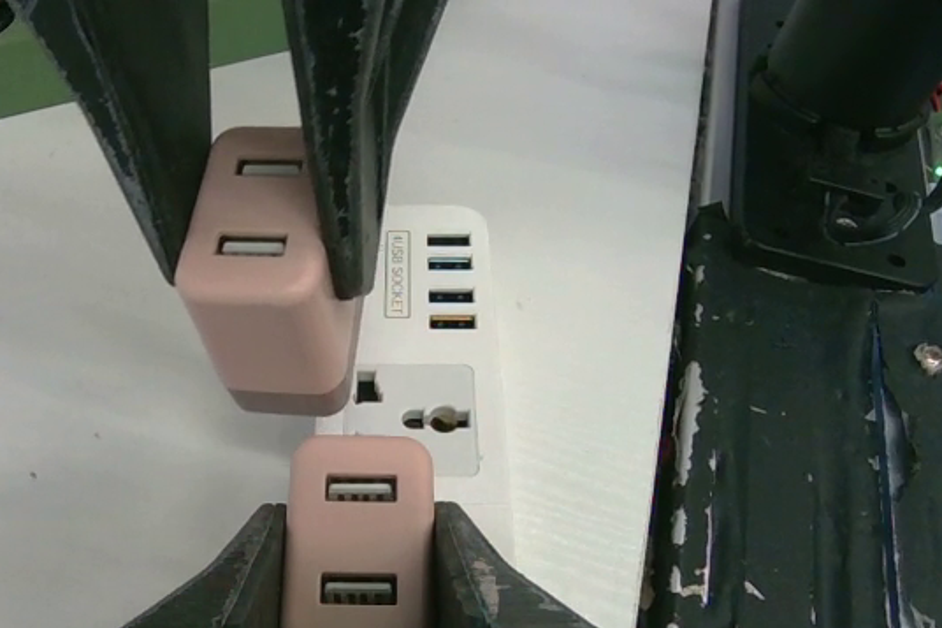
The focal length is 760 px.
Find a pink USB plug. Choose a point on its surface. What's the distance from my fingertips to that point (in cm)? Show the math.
Where the fingertips would meet: pixel (362, 520), depth ≈ 14.9 cm
Pink USB plug: pixel (275, 324), depth ≈ 13.1 cm
Forward = object depth - fingertip depth = 13.1 - 14.9 = -1.8 cm
Right of the fingertips ≈ -1.5 cm
Down from the fingertips ≈ -3.6 cm
Distance = √(forward² + right² + down²) = √((-1.8)² + (-1.5)² + (-3.6)²) = 4.3 cm
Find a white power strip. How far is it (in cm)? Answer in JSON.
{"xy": [424, 391], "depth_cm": 20.1}
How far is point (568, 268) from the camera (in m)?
0.270
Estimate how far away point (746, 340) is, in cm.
25.5
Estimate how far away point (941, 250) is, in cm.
27.7
